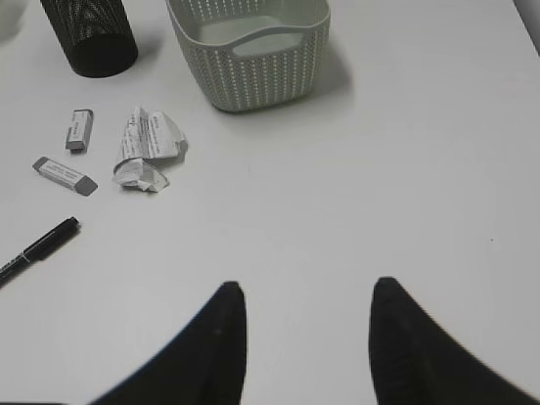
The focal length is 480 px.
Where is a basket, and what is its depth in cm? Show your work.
Position in the image: (252, 51)
Edge pixels: (184, 55), (320, 55)
Size in pixels = 320 - 184 = 136 px
Real size ~ 13.2 cm
Distance = focal length * real size / size in pixels = 480 * 13.2 / 136 = 46.6 cm
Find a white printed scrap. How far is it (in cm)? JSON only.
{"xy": [153, 139], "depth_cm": 44.8}
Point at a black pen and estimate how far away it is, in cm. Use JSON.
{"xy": [46, 245], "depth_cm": 39.6}
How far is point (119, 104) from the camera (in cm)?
51.6
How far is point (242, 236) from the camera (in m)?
0.409
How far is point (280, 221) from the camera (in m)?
0.418
